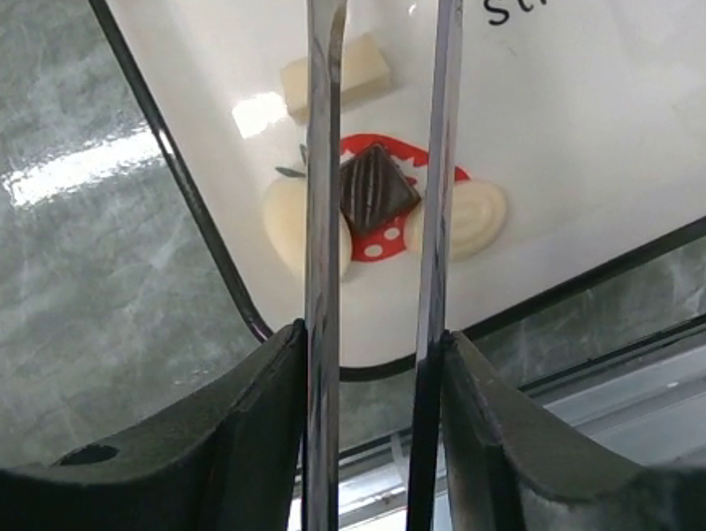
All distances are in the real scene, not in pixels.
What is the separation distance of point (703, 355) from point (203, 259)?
19.7cm

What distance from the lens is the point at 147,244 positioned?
23.7 centimetres

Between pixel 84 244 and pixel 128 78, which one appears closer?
pixel 128 78

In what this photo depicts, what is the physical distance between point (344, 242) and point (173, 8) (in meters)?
0.102

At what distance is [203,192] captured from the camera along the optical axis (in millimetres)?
221

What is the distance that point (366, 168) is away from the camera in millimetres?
220

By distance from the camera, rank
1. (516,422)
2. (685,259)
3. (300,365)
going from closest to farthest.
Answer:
(516,422), (300,365), (685,259)

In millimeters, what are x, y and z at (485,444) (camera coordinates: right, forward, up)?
(17, 80, -23)

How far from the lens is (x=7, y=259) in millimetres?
238

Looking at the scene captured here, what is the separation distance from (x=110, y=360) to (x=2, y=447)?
0.176 ft

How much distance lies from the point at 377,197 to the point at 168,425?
0.144 m

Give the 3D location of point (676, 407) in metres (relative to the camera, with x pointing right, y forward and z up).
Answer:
(0.129, 0.242, -0.057)

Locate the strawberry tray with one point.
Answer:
[660,86]

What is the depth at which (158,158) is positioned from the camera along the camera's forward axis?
234 mm

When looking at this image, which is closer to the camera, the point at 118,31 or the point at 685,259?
the point at 118,31

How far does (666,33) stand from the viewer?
22.3 cm

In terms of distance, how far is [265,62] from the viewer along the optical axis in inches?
8.92

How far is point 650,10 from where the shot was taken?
0.730ft
